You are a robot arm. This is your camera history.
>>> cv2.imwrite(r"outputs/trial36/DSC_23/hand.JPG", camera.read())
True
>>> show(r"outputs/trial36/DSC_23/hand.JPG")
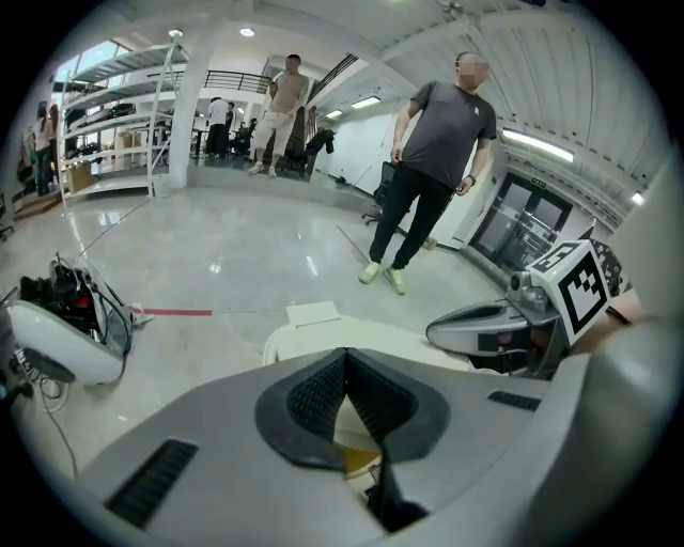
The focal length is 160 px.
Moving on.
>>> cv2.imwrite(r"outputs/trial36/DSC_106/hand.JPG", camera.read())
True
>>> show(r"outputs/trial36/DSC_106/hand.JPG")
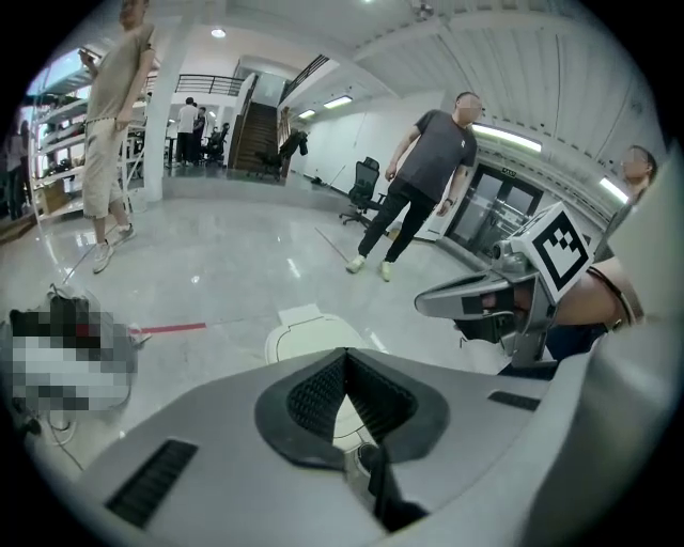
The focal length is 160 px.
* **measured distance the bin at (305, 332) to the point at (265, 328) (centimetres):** 49.4
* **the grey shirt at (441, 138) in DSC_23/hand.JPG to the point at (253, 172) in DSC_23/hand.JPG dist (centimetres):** 243.2
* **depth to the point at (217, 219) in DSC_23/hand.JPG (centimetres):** 119.5
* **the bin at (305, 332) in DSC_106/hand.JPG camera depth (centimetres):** 33.8
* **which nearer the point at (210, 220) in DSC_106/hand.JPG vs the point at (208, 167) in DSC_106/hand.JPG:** point at (210, 220) in DSC_106/hand.JPG
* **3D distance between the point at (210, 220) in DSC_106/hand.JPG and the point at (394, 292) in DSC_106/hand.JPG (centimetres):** 198.7
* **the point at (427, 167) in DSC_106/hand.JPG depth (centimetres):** 100.8
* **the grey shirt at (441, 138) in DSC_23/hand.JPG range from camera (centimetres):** 75.2
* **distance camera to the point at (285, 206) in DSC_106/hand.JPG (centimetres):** 244.2
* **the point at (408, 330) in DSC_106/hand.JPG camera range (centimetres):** 102.7
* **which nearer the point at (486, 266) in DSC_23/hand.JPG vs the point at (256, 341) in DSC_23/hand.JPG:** point at (256, 341) in DSC_23/hand.JPG
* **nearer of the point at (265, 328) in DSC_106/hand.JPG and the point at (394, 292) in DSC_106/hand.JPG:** point at (265, 328) in DSC_106/hand.JPG
